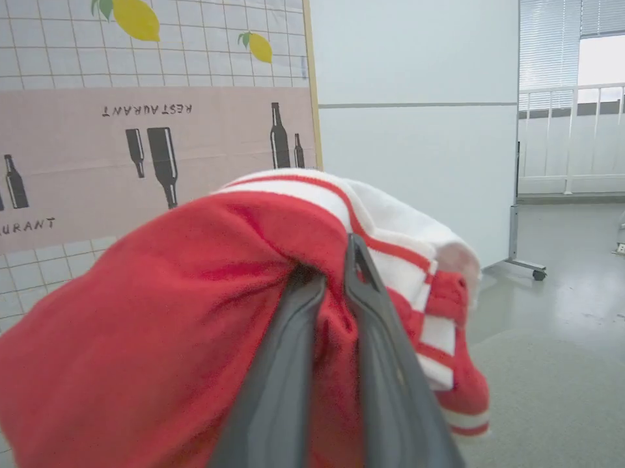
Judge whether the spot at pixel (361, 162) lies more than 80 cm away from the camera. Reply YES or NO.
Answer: YES
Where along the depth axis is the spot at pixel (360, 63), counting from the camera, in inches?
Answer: The depth is 41.4 in.
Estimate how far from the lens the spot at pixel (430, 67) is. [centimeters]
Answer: Around 117.7 cm.
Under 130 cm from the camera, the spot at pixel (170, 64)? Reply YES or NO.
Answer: YES
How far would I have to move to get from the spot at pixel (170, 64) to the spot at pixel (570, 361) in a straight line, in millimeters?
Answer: Just about 1011 mm.
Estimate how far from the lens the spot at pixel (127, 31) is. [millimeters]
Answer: Maybe 638 mm.
